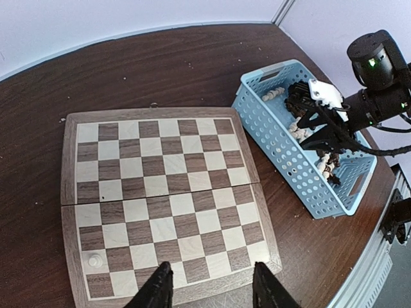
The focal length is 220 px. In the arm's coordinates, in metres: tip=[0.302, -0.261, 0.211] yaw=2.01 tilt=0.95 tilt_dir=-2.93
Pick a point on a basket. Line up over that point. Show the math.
Basket: pixel (282, 148)
Where the gripper would land: (168, 266)
Offset right in the image ~ 0.163 m
Offset up in the image ~ 0.183 m
Image right, in the arm's axes = (cos(yaw), sin(yaw)) = (cos(2.01), sin(2.01)) = (-0.425, 0.905)
Image up, in the arm's axes = (-sin(yaw), cos(yaw)) = (-0.905, -0.425)
Move = offset right * image right + offset up * image up = 0.163 * (-0.425, 0.905) + 0.183 * (-0.905, -0.425) = (-0.235, 0.070) m
Target = tip + move = (0.302, -0.261) + (-0.235, 0.070) = (0.067, -0.191) m
Length of the move = sqrt((-0.235)**2 + 0.070**2) = 0.245 m
Lined up already (within 0.02 m)? 0.245 >= 0.02, so no
